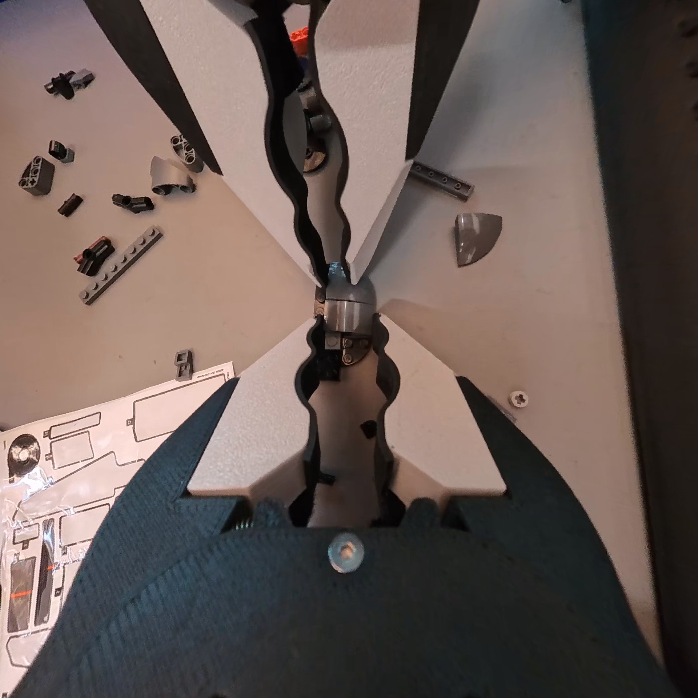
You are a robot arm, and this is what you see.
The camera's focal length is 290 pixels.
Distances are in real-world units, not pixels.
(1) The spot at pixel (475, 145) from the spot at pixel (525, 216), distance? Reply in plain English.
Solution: It comes to 50 mm.
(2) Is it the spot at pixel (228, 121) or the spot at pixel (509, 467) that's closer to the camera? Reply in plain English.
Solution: The spot at pixel (509, 467).
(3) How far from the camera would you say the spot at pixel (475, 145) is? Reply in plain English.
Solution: Estimated at 162 mm.
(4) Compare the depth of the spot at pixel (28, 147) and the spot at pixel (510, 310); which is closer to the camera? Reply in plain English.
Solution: The closer one is the spot at pixel (510, 310).
